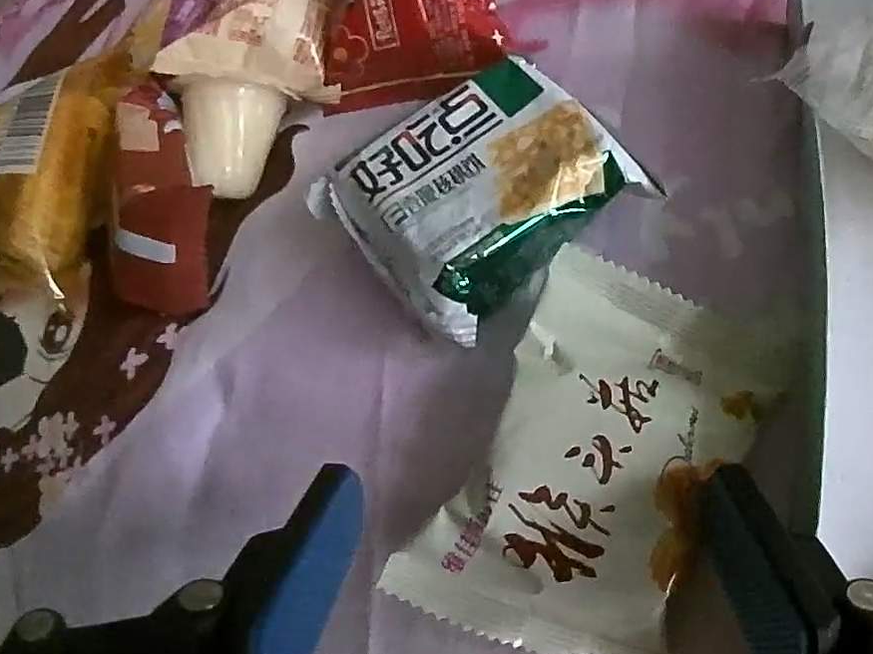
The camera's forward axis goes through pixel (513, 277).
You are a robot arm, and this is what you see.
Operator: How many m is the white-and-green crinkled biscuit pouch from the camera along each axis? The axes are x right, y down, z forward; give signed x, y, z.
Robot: (-0.010, -0.027, 0.145)
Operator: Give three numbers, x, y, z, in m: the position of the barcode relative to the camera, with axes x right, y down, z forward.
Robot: (-0.184, -0.068, 0.161)
